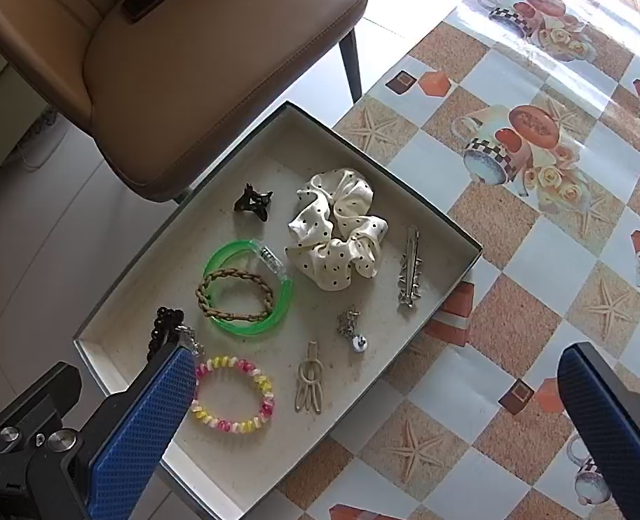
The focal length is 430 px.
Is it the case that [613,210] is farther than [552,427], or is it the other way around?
[613,210]

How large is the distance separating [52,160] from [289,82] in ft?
3.174

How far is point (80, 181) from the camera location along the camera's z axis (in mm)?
1093

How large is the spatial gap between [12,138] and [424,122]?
124.0 cm

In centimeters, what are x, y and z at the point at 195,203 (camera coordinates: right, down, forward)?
(-10.7, -4.6, 35.4)

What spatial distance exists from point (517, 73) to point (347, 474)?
0.394 metres

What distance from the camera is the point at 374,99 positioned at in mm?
377

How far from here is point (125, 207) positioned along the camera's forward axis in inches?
41.18

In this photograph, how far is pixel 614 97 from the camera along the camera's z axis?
338 millimetres

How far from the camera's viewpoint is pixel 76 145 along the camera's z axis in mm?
1130

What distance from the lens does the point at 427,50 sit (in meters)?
0.382

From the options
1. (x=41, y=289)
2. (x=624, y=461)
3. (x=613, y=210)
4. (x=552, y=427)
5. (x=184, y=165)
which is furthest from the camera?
(x=41, y=289)

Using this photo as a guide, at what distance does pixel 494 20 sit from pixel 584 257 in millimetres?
266

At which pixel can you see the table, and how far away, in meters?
(563,237), 0.321 meters

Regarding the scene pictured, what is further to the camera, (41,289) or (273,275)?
(41,289)

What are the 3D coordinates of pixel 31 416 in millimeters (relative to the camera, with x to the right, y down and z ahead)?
(-99, 54, 115)

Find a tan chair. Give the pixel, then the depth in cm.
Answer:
(141, 13), 61.8 cm

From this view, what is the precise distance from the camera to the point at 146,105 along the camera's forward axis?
567 mm

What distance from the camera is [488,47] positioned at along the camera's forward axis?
37.2cm
